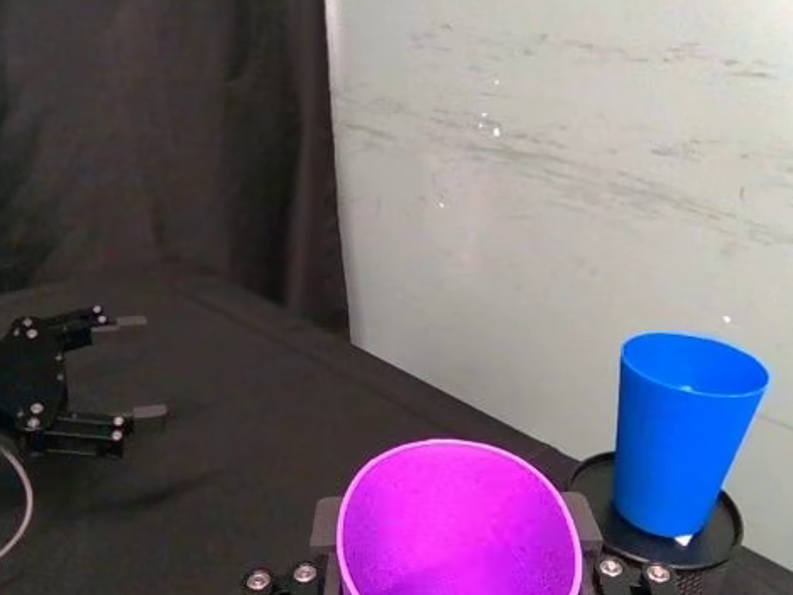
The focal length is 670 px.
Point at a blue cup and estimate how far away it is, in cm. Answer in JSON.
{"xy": [680, 436], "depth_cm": 28.1}
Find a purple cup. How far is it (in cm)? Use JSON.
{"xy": [459, 548], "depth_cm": 16.7}
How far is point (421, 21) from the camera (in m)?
0.87
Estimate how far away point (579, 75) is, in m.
0.72
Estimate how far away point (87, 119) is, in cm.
77.4
